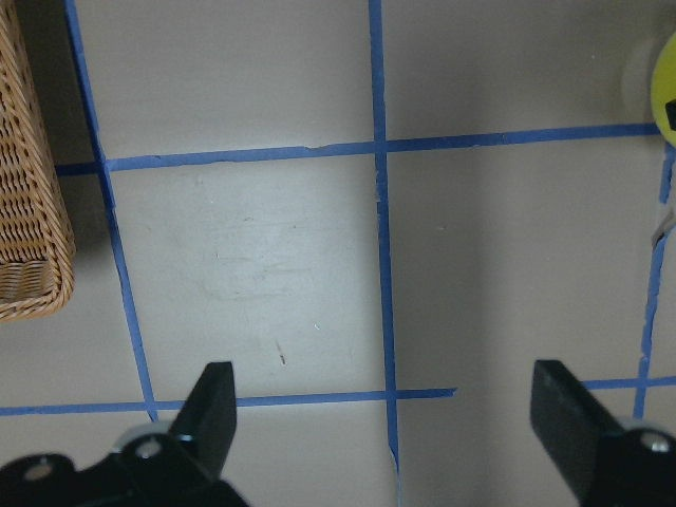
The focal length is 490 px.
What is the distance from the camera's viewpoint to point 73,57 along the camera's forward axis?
1.292 feet

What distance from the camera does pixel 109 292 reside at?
17.89 inches

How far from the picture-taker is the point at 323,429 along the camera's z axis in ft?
1.623

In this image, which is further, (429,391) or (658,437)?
(429,391)

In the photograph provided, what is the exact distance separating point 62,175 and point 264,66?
19.8 cm

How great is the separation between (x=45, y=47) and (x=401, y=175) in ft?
0.998

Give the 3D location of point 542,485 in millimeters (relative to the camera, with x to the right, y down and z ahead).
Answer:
(202, 241, 508)

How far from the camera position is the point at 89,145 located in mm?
415

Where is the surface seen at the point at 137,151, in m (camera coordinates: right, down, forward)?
(-0.176, -0.084, 0.416)

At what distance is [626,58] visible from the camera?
15.16 inches

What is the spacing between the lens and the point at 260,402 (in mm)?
487

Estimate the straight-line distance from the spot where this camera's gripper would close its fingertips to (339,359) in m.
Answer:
0.318

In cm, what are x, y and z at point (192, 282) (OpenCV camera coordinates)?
(-14.0, 2.8, 45.0)

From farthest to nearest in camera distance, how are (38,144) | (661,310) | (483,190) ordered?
(661,310) → (483,190) → (38,144)

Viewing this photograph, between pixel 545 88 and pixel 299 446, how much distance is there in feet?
1.319

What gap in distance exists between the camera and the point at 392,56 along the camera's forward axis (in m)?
0.389

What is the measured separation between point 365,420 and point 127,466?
422 mm

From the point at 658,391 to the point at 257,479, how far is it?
1.339ft

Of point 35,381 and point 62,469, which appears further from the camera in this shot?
point 35,381

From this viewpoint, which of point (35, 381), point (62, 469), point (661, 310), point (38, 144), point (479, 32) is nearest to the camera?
point (62, 469)

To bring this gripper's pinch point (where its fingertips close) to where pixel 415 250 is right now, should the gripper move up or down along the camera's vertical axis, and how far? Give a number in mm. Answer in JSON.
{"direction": "up", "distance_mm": 39}

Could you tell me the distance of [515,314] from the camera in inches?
17.79

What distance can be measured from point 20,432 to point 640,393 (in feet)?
2.031

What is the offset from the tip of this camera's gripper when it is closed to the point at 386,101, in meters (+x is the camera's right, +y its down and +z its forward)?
(0.020, -0.160, 0.240)

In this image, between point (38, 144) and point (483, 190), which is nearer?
point (38, 144)

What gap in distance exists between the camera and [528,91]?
394 millimetres

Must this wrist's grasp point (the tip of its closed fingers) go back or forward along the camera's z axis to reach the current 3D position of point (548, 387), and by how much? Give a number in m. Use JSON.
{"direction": "back", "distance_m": 0.027}
